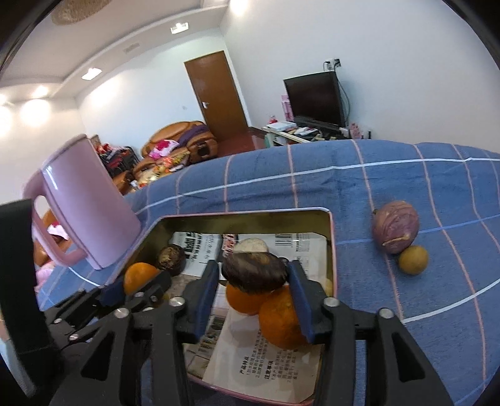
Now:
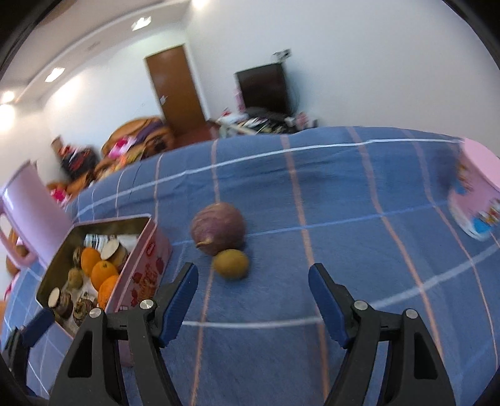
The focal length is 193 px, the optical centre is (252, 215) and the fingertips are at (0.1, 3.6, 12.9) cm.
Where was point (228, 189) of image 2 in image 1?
[379, 190]
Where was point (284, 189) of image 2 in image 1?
[422, 194]
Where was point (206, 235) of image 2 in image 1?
[404, 231]
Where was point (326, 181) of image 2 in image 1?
[447, 190]
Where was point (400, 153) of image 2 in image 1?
[486, 171]
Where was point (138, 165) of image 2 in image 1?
[254, 156]
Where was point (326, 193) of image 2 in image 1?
[448, 200]
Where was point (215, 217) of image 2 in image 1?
[410, 213]
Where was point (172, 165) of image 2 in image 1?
[309, 160]
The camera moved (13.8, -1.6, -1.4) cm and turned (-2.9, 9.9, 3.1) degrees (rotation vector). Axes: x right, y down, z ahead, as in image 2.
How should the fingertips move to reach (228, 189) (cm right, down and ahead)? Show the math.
In image 1: (379, 190)
Lens distortion: too large to triangulate
Depth ~ 21.8 cm
Right of the camera = (x - centre x) * depth / focal length = (228 - 252) * 21.8 / 193 = -2.7 cm
Down from the camera = (y - centre y) * depth / focal length = (189 - 215) * 21.8 / 193 = -2.9 cm
From the fingertips = (right, down, depth) - fingertips = (-2.7, -2.9, 21.8) - (0.1, 3.6, 12.9) = (-2.8, -6.5, 8.9) cm
Would closing now pinch that exact spot? no
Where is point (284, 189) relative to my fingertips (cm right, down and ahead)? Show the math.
In image 1: (422, 194)
Lens distortion: too large to triangulate
Depth ~ 20.6 cm
Right of the camera = (x - centre x) * depth / focal length = (284 - 252) * 20.6 / 193 = 3.4 cm
Down from the camera = (y - centre y) * depth / focal length = (189 - 215) * 20.6 / 193 = -2.8 cm
From the fingertips = (right, down, depth) - fingertips = (3.4, -2.8, 20.6) - (0.1, 3.6, 12.9) = (3.3, -6.4, 7.7) cm
Would closing now pinch that exact spot? no
